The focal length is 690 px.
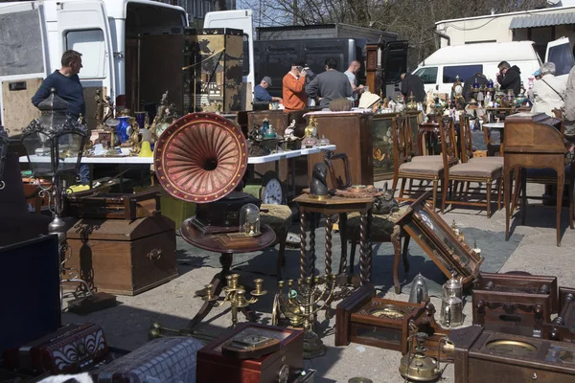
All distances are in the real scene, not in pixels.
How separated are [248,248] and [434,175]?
13.4 ft

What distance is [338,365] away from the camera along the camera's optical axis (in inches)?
157

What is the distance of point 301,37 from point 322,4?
22.2ft

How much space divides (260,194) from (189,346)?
3.89 m

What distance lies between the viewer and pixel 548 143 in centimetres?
637

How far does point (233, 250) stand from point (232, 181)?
514 mm

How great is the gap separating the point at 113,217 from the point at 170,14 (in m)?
5.73

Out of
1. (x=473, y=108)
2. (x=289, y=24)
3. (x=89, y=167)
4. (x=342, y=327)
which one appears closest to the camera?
(x=342, y=327)

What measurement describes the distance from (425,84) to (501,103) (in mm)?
5950

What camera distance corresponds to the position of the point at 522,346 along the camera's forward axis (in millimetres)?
3281

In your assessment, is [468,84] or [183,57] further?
[468,84]

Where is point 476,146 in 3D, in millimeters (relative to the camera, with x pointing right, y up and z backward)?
(3325, 783, -12125)

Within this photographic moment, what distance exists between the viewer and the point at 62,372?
298 cm

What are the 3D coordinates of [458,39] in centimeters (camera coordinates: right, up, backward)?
(537, 477, -2167)

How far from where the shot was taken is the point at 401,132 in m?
8.91

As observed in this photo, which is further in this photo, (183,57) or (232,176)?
(183,57)

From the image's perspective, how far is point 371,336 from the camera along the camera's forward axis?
427 cm

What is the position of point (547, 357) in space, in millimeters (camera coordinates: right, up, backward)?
(1169, -747, -3102)

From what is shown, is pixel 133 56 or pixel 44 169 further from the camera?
pixel 133 56

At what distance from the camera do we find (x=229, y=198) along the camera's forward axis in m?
4.59

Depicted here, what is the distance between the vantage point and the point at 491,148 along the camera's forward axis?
31.9ft

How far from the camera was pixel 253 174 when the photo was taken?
7625mm

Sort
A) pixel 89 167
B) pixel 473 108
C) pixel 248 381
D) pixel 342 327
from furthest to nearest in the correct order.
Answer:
pixel 473 108 → pixel 89 167 → pixel 342 327 → pixel 248 381
